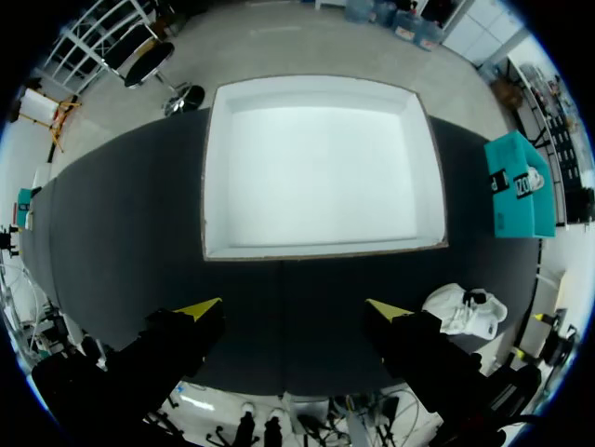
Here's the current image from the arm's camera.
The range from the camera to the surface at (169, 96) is 1040 millimeters.
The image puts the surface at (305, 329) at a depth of 349 millimeters.
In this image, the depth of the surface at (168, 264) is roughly 348 millimeters.
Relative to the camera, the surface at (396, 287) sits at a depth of 350 millimeters.
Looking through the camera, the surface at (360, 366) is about 349 millimeters away.
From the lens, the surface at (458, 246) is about 352 millimeters away.
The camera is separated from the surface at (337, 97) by 316 millimeters.
